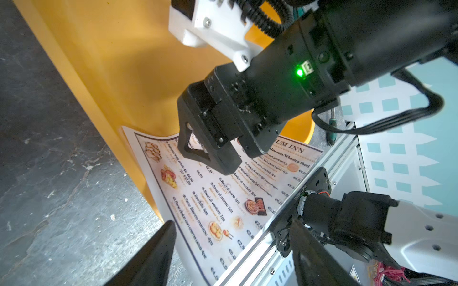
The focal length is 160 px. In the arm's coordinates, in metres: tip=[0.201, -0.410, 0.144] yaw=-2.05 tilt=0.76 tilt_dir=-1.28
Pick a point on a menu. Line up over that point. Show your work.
Menu: pixel (220, 209)
Where the gripper would land: (194, 200)
Offset right in the picture ≈ 0.021 m
Offset up in the picture ≈ -0.008 m
Picture right, in the arm's axes = (cos(yaw), sin(yaw)) = (cos(-2.05), sin(-2.05)) = (-0.461, -0.887)
Picture up, in the arm's axes = (-sin(yaw), cos(yaw)) = (0.887, -0.461)
Move = offset right × picture right + offset up × picture up = 0.021 × (-0.461, -0.887) + (-0.008) × (0.887, -0.461) = (-0.017, -0.015) m
Goal = tip + move = (0.201, -0.410) + (-0.017, -0.015) = (0.184, -0.425) m
Length of the move = √((-0.017)² + (-0.015)²) = 0.023 m
Lined up before the move (within 0.02 m)? 0.023 ≥ 0.02, so no
